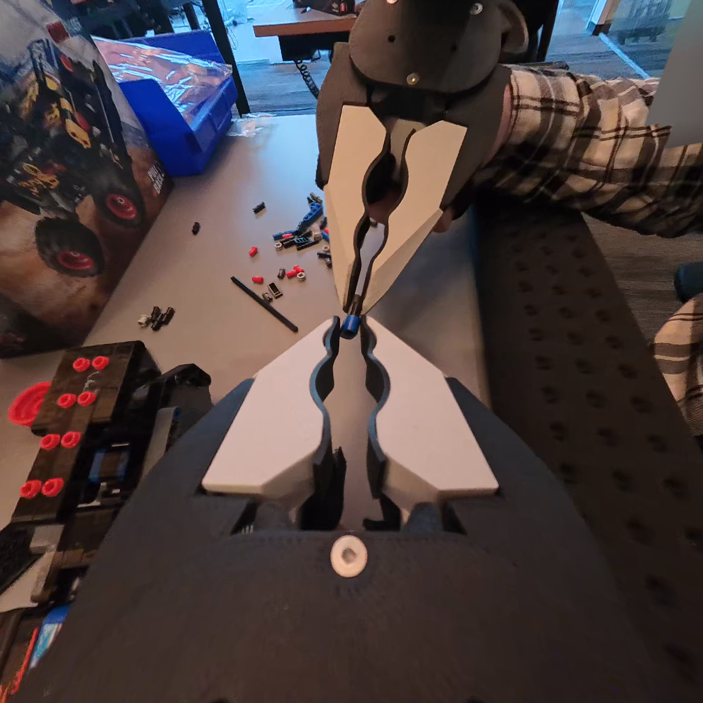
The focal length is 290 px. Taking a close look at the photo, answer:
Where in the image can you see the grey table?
(213, 213)

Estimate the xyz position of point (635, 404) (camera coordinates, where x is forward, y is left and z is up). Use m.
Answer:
(0.165, -0.159, -0.030)

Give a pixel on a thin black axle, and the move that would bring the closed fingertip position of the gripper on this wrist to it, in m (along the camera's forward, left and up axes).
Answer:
(264,304), offset (0.102, 0.075, 0.025)

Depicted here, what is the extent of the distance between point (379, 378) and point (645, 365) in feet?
0.61

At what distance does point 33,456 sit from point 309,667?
0.27 m

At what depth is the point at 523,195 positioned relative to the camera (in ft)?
0.86

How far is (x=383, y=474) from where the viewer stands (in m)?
0.07

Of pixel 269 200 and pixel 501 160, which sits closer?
pixel 501 160

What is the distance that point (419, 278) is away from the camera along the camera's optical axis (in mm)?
262

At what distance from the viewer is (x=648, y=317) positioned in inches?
42.01

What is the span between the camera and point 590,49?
2.53m

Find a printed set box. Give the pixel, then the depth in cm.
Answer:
[64,182], 24.3 cm

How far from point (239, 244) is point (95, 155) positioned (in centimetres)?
14.2

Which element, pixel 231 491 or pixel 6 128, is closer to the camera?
pixel 231 491

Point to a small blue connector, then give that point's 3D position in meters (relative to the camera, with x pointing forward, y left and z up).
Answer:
(349,328), at (0.142, 0.001, 0.011)

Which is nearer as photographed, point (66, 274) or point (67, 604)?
point (67, 604)

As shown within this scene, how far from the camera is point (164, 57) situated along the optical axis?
40.6 centimetres

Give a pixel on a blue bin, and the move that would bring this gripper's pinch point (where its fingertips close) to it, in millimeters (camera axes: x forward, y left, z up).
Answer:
(182, 110), offset (213, 208, 282)

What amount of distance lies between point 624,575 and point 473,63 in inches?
9.39

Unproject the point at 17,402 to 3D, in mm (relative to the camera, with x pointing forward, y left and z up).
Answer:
(202, 228, -35)

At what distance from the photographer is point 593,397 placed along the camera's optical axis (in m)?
0.17

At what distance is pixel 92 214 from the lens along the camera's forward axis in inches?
10.50
